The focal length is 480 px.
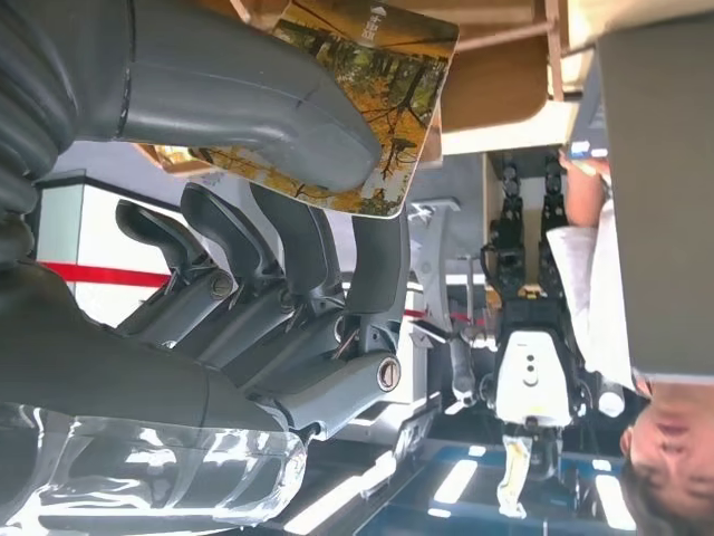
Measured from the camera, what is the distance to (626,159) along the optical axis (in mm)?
295

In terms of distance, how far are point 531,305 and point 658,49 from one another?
5.817 feet

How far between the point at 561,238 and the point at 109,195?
2.724 m

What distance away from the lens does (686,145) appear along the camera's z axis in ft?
0.943

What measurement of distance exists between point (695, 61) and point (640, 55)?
0.033 metres

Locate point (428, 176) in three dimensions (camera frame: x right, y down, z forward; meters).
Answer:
(0.475, -0.598, 3.175)

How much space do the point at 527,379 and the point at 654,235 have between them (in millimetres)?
1808

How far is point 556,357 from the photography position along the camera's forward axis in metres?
1.899

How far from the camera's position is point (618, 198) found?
0.935 ft

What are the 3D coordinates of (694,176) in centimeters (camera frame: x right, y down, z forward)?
(19.7, -5.3, 27.7)

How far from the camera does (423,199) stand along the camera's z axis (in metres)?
3.614

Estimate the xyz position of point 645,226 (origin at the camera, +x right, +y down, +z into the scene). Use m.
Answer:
(0.165, -0.024, 0.271)

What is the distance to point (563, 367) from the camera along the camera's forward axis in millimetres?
1902

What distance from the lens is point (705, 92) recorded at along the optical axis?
30.1 cm

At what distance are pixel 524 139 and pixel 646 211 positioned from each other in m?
0.298

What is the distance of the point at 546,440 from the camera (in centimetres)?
200.3

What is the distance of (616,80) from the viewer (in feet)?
1.061

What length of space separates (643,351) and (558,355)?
1.811 meters
